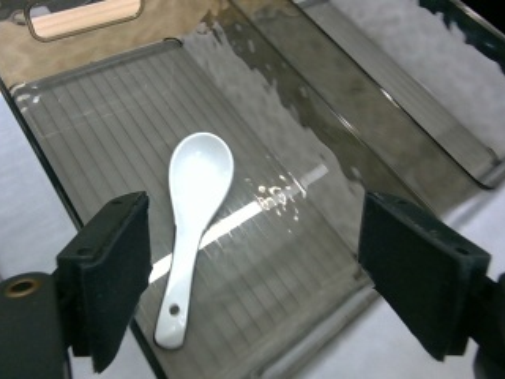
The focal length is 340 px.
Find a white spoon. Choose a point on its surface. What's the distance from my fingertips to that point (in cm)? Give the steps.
Where the fingertips would meet: at (257, 212), depth ≈ 11.4 cm
White spoon: at (202, 161), depth ≈ 23.1 cm
Forward = object depth − fingertip depth = 23.1 − 11.4 = 11.7 cm
Right of the fingertips ≈ -2.7 cm
Down from the fingertips ≈ -2.6 cm
Straight-line distance = √(forward² + right² + down²) = √(11.7² + (-2.7)² + (-2.6)²) = 12.3 cm
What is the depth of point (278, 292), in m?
0.219
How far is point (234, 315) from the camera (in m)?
0.207
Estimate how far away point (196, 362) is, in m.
0.191
